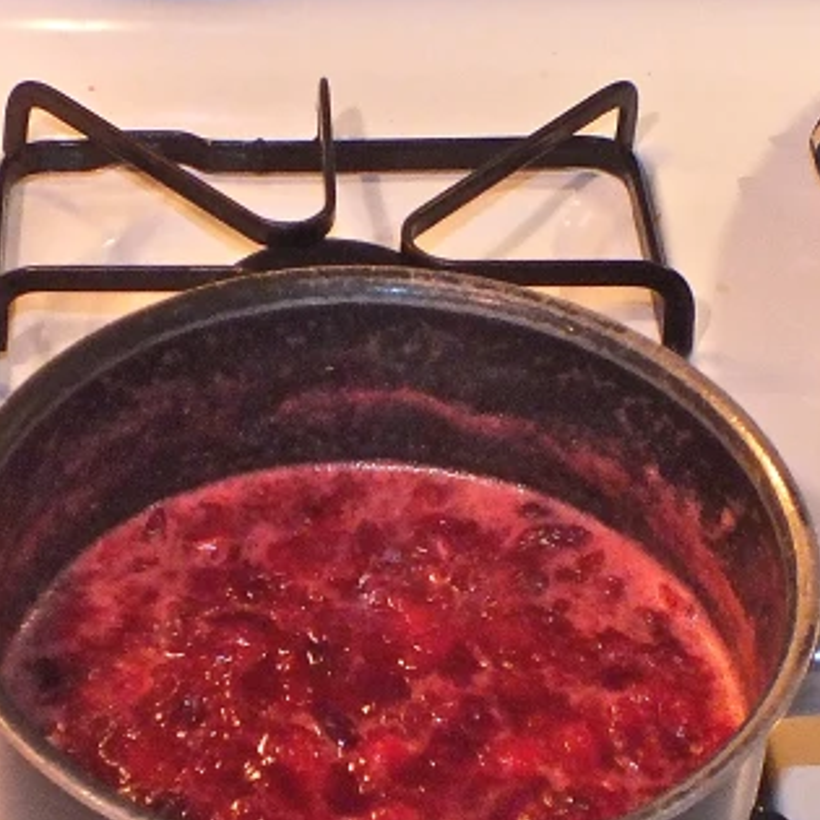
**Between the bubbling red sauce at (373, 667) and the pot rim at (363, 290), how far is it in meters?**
0.088

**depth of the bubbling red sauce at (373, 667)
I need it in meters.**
0.611

